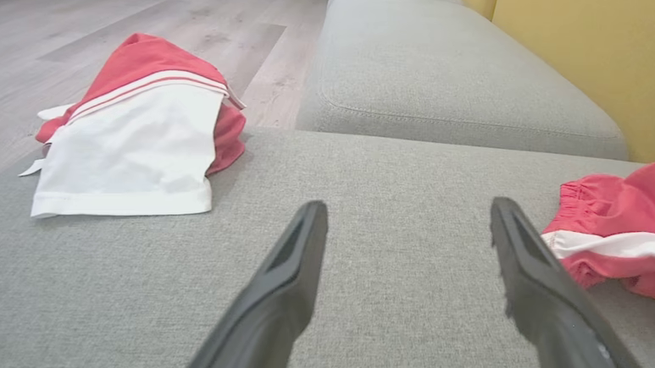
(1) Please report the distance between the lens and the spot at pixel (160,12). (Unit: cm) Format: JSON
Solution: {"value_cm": 234.0}
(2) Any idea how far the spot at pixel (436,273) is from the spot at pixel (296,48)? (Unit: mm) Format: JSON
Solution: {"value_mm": 1890}
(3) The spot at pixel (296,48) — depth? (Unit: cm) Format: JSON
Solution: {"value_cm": 200.8}
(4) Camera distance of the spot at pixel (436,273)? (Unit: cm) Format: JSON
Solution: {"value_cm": 26.6}
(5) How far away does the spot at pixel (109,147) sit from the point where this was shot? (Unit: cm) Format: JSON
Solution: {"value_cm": 33.1}
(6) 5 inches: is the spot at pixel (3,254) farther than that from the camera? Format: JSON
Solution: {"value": true}
